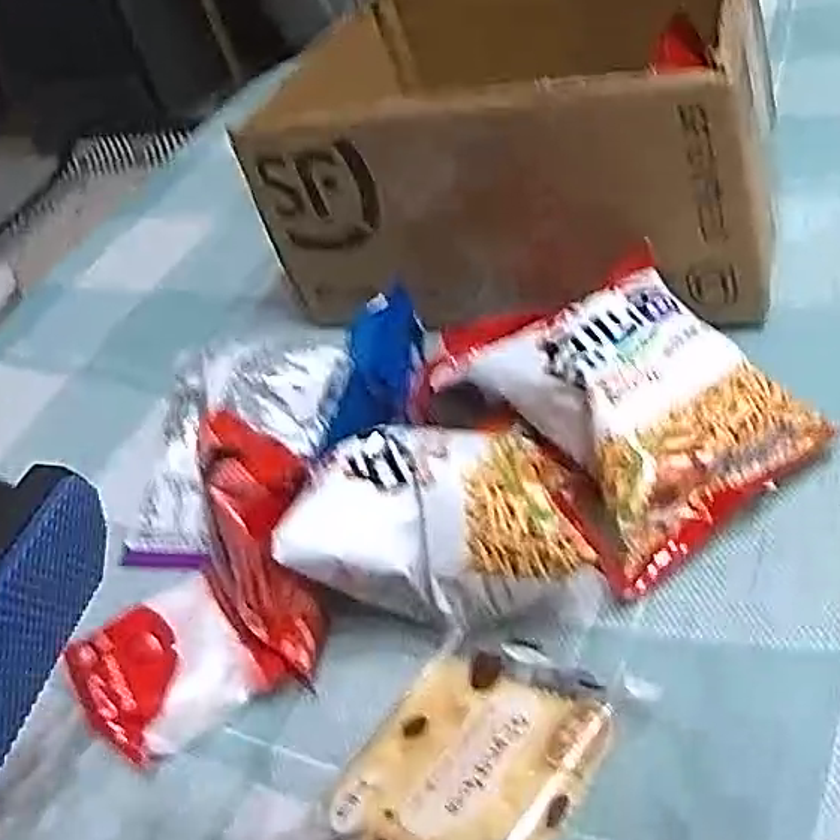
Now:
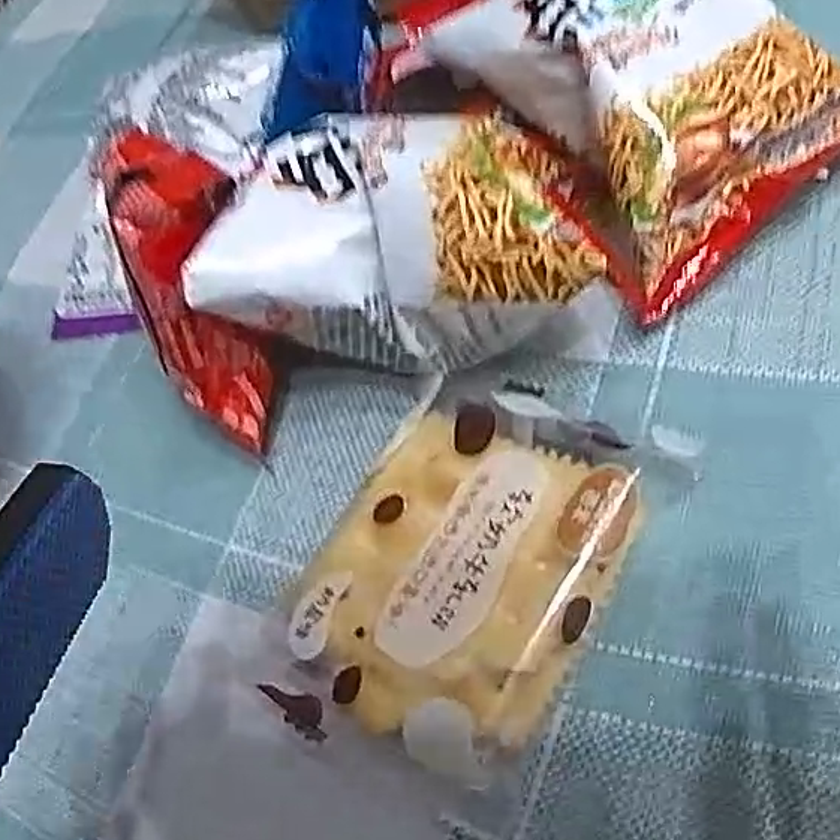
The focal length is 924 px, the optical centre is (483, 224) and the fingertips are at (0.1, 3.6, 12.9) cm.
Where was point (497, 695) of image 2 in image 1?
out of view
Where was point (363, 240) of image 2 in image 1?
[412, 524]
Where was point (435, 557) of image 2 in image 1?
[450, 761]
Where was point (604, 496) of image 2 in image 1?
[583, 723]
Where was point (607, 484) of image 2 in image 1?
[586, 714]
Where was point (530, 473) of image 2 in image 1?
[527, 704]
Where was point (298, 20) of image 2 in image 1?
[361, 336]
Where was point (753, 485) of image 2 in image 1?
[700, 724]
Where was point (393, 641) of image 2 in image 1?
[413, 820]
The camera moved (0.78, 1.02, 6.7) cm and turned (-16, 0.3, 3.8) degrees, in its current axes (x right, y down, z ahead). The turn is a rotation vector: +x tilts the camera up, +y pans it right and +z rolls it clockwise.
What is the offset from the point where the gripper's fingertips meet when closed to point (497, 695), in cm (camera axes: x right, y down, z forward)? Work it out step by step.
Same point in image 1: out of view, so can't triangulate
Depth ≈ 16.1 cm
Right of the camera ≈ 0.3 cm
Down from the camera ≈ 9.1 cm
Offset = (right, down, depth) - fingertips = (0.3, 9.1, 16.1) - (0.1, 3.6, 12.9) = (0.2, 5.5, 3.2) cm
Between the fingers? no
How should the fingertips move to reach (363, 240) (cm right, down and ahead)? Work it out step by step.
Same point in image 1: (412, 524)
Lens distortion: small
Without the rotation = (412, 524) rotated by (16, -0.3, -3.8) degrees = (421, 260)
Parallax in x = 421 - 363 = 58 px
Pixels from centre = 421 - 483 = -62 px
Depth = (focal length × move right - pixels from centre × move ahead) / parallax = (924 × 0.78 - (-62) × 6.7) / 58 = (720.72 - (-415.4)) / 58 = 1136.12 / 58 = 19.6 cm
Right of the camera = (x - centre x) × depth / focal length = (363 - 483) × 19.6 / 924 = -2.5 cm
Down from the camera = (y - centre y) × depth / focal length = (240 - 224) × 19.6 / 924 = 0.3 cm
Offset = (right, down, depth) - fingertips = (-2.5, 0.3, 19.6) - (0.1, 3.6, 12.9) = (-2.6, -3.3, 6.7) cm
Between the fingers? no
